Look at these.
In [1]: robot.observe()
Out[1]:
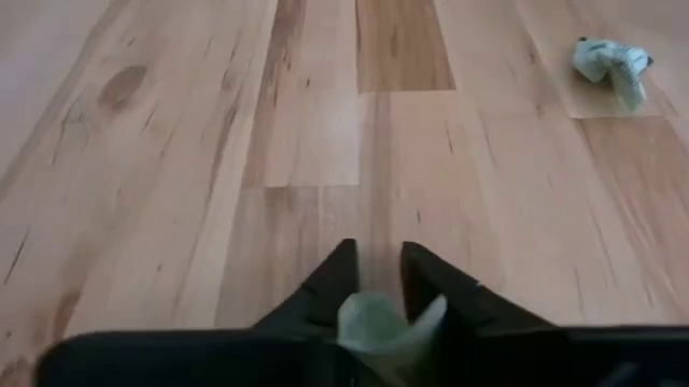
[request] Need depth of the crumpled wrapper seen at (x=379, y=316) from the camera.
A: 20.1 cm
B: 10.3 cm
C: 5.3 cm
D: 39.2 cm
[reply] B
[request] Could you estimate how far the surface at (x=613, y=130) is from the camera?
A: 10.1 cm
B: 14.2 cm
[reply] B
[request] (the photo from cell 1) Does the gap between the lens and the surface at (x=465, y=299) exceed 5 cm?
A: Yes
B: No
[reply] A
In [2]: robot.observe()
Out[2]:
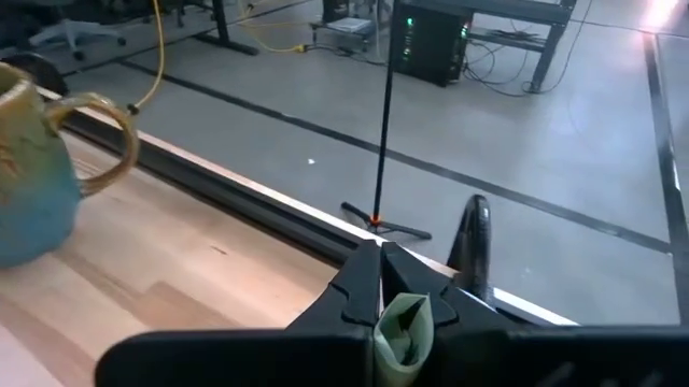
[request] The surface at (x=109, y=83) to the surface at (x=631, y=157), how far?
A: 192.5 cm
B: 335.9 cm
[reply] B
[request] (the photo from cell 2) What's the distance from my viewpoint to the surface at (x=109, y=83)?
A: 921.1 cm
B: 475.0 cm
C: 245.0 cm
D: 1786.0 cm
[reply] C
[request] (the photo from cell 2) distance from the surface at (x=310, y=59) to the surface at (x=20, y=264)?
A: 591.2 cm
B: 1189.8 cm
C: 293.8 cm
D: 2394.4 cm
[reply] C
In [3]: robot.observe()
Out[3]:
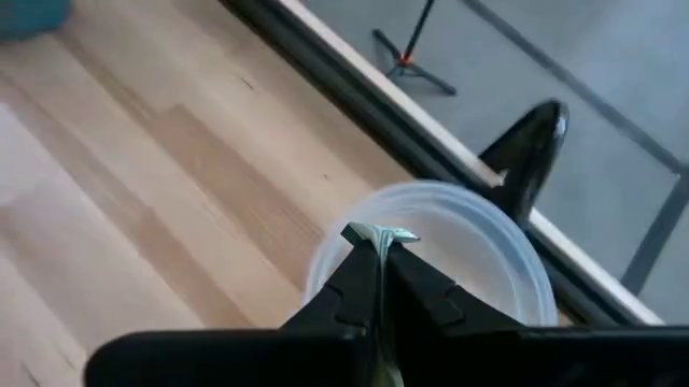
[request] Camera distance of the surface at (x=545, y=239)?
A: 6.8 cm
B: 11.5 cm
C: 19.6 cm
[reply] C
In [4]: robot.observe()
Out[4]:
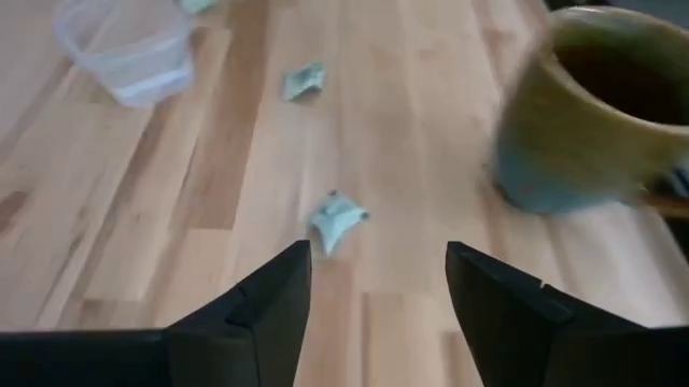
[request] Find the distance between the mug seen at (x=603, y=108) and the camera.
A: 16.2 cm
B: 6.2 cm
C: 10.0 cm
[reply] A
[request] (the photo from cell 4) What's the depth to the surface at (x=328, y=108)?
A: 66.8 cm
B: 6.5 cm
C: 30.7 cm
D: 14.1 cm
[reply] C
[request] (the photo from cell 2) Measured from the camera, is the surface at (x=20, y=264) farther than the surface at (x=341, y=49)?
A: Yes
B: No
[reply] B
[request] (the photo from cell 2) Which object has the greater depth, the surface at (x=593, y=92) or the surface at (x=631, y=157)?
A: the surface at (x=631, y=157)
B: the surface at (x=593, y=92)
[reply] B
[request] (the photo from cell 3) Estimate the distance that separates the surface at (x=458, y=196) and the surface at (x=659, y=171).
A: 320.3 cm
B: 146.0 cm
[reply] B
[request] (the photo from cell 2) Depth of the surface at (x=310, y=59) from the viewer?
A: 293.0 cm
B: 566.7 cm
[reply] A
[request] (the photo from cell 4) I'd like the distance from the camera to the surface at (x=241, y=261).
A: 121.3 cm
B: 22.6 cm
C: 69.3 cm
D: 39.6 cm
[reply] B
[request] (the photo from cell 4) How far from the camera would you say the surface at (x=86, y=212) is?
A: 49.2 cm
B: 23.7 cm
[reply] B
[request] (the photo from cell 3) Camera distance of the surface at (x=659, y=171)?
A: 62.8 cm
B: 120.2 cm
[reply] B
